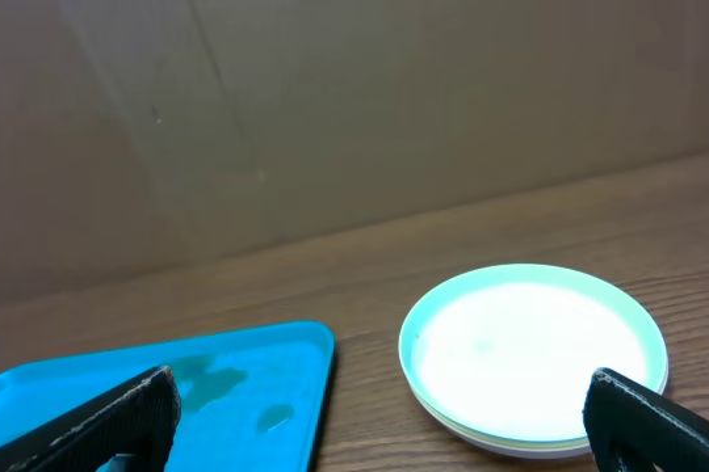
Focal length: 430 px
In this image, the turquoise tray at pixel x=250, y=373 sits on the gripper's left.
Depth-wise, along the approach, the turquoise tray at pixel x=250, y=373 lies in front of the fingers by 231mm.
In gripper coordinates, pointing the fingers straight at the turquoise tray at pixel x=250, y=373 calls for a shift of 121mm left and 209mm down.
